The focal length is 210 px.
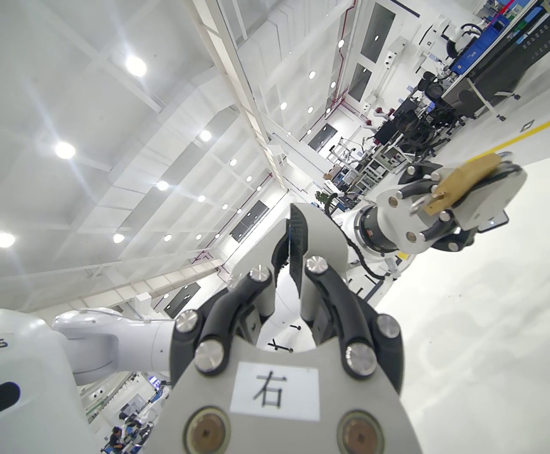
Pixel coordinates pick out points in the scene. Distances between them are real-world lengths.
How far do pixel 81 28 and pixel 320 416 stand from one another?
353.4 cm

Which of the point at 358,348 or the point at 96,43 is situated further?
the point at 96,43

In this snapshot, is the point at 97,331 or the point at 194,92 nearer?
the point at 97,331

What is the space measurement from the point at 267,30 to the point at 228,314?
5.105 m

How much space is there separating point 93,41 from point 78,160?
64.09 inches

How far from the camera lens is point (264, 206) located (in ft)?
23.945

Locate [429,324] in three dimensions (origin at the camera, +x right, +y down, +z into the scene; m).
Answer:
(0.284, 0.197, 0.347)

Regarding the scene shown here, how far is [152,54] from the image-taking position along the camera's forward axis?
2.787 meters

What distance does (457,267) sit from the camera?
38.5cm

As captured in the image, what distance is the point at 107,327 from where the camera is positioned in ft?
1.201

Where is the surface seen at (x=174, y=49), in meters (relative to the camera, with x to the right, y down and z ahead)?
(-1.507, -2.560, 3.017)

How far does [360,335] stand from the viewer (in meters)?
0.070

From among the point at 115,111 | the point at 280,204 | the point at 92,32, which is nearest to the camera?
the point at 92,32

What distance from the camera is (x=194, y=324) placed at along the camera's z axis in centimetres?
8.0

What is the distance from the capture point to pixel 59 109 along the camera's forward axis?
2.297 m

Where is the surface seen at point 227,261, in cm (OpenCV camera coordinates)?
(-162.8, 164.4, 739.2)

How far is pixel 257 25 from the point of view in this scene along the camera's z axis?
3727 mm

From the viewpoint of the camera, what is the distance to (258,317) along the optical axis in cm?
9.9

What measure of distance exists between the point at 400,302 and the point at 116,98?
392.6cm

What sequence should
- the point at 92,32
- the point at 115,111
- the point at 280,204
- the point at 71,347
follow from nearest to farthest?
1. the point at 71,347
2. the point at 92,32
3. the point at 115,111
4. the point at 280,204

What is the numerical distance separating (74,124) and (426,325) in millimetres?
3959

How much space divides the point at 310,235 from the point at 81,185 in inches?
176.67

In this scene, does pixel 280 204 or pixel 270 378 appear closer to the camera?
pixel 270 378
